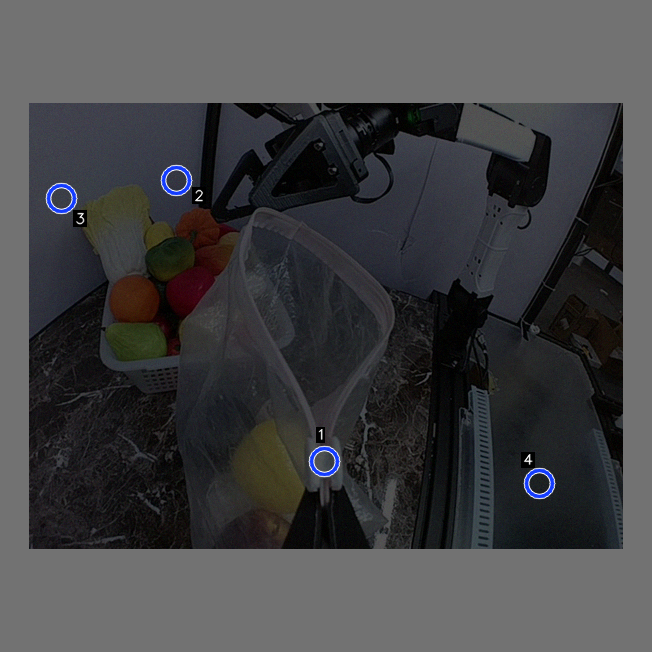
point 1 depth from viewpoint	82 millimeters
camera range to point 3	420 millimeters
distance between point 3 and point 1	644 millimeters
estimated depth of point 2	734 millimeters
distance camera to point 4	411 millimeters
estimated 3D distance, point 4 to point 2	1058 millimeters
